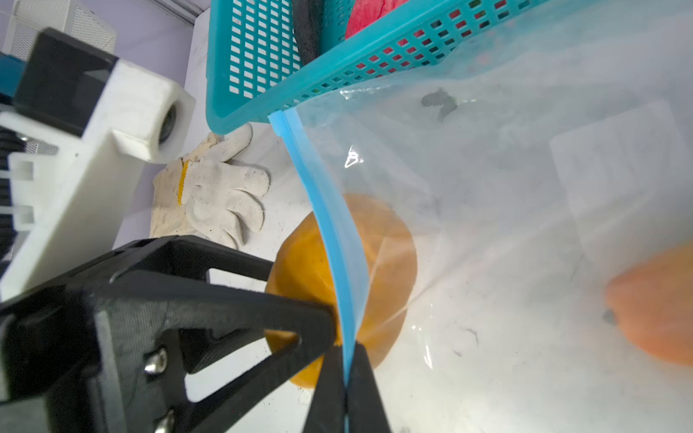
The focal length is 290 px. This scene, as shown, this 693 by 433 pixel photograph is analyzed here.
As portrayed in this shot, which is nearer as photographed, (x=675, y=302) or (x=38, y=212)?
(x=38, y=212)

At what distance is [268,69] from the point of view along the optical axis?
293mm

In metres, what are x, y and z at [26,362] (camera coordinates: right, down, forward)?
(-0.088, 0.037, 0.080)

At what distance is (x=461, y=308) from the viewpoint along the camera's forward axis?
209 millimetres

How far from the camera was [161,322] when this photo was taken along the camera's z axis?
0.09 m

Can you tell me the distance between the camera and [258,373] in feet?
0.37

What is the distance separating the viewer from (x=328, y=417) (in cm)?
6.8

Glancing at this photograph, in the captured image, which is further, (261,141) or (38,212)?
(261,141)

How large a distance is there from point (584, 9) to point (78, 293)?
0.966ft

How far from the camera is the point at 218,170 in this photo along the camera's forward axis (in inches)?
16.14

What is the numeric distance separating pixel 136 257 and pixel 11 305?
1.55 inches

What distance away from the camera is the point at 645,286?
6.12 inches

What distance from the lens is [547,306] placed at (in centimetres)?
18.0

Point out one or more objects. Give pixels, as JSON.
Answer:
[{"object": "zipper", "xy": [327, 236]}]

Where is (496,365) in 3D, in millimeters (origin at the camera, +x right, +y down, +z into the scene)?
(96, 89, 194)

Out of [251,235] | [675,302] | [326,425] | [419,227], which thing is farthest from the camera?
[251,235]

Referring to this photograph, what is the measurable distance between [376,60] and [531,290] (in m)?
0.17

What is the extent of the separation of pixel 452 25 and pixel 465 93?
6.6 cm
